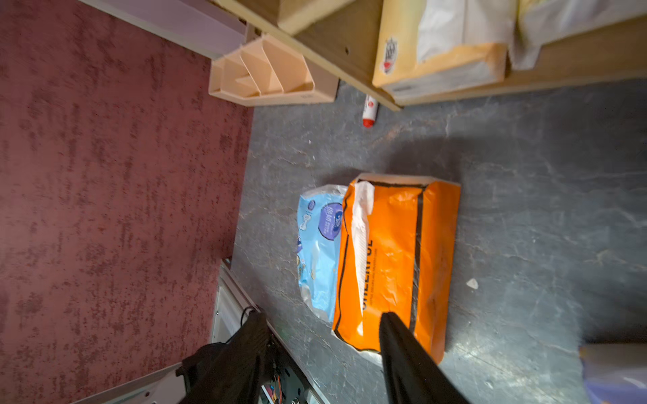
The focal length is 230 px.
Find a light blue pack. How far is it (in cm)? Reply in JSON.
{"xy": [318, 245], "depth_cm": 29.5}
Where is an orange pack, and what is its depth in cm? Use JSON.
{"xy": [395, 251], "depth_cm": 18.0}
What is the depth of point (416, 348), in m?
0.071
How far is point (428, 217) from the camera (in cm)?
17.6
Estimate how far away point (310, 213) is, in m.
0.315
